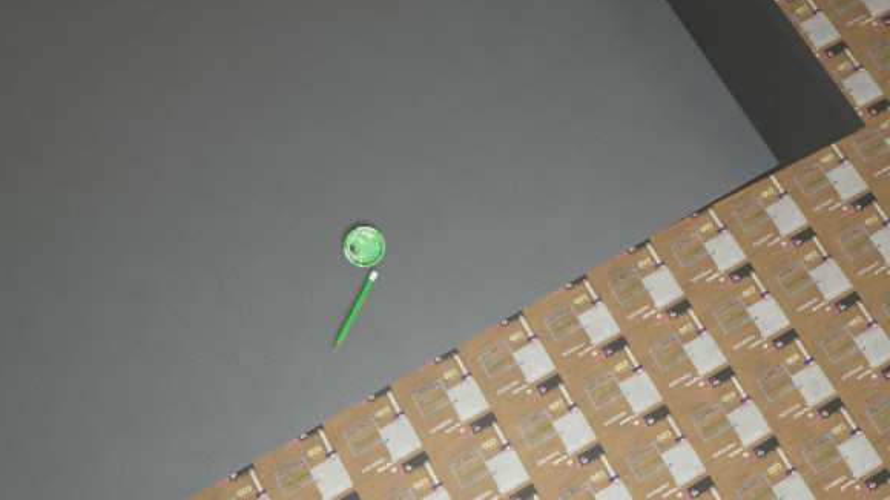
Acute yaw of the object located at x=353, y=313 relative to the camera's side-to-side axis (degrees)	64
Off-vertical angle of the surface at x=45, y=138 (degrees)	90
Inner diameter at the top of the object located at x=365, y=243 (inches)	2.2
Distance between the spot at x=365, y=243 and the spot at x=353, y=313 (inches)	4.3
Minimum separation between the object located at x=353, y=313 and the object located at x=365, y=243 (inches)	0.3
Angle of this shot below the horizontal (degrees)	80
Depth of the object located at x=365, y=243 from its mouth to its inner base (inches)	0.3
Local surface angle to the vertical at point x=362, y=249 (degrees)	90
